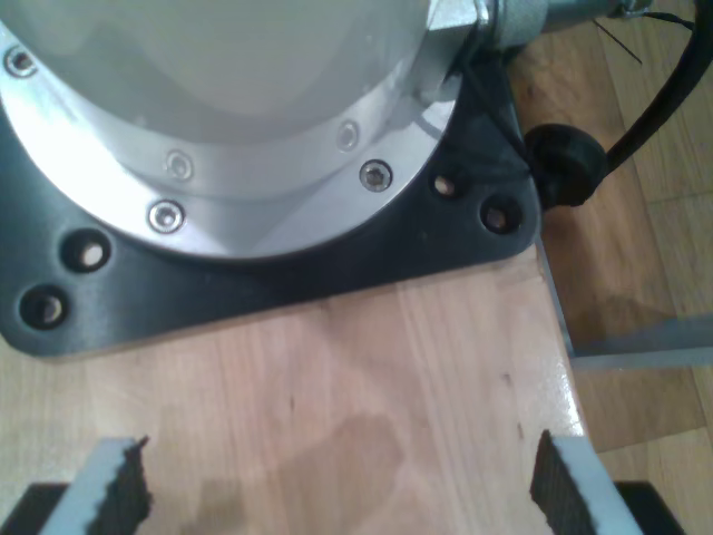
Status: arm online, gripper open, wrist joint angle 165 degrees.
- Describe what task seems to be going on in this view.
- No clear task is under way; the open gripper is just facing a round metal base on a wooden surface.
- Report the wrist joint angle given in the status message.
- The wrist joint angle is 165 degrees.
- Straight-line distance, the black base plate seen at (280, 273) to pixel (173, 268), in inches? Roughly is fine.
- 1 in
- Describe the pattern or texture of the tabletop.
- It is pale wood with streaky grain and a few small dark marks.
- Need depth of pixel (420, 431) from the camera. Answer in inches. Roughly is fine.
- 7 in
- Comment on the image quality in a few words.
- Slightly soft and hazy, with some reflections.
- Does pixel (46, 366) lie beyond 4 in of the camera? Yes or no?
- yes
- please estimate depth for the black base plate seen at (280, 273)
Answer in inches. Roughly is fine.
- 7 in
